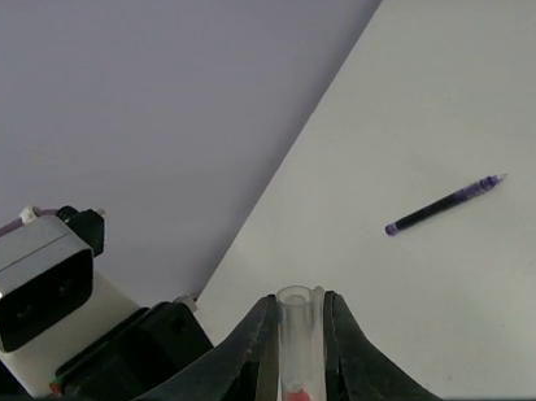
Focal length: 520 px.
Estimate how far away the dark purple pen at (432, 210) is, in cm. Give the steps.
True span ≈ 11.6 cm
Edges: (386, 233), (504, 175)
Span in pixels = sqrt((504 - 386)^2 + (233 - 175)^2) = 131 px
Distance = focal length * true span / span in pixels = 520 * 11.6 / 131 = 46.0 cm
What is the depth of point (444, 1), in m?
0.565
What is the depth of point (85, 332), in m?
0.220
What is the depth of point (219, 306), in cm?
66.7
